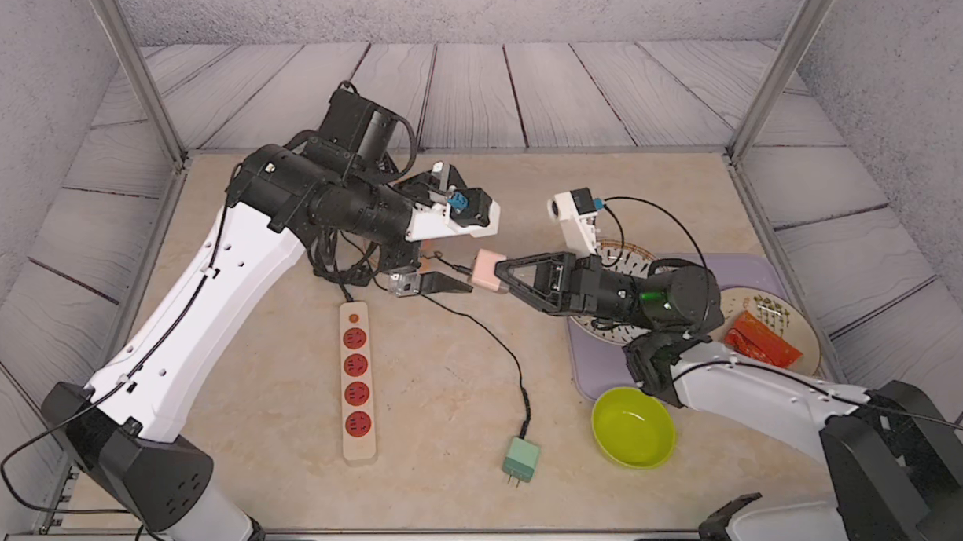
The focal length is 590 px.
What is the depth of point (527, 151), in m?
1.268
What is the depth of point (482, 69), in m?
1.119
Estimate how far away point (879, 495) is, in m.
0.427
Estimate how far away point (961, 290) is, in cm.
75.4
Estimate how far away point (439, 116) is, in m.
1.208
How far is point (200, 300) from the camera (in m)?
0.443
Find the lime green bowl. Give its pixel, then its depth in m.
(635, 430), 0.866 m
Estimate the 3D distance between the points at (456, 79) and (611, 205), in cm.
52.6
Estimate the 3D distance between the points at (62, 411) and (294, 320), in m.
0.584
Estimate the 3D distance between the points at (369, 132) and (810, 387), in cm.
44.8
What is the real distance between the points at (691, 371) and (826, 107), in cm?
66.3
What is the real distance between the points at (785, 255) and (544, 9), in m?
0.651
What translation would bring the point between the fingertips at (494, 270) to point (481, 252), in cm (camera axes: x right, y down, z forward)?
-1.4, -2.0, 0.3
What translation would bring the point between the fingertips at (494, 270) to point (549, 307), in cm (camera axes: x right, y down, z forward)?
5.7, 3.8, -1.7
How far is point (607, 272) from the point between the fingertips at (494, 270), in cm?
12.8
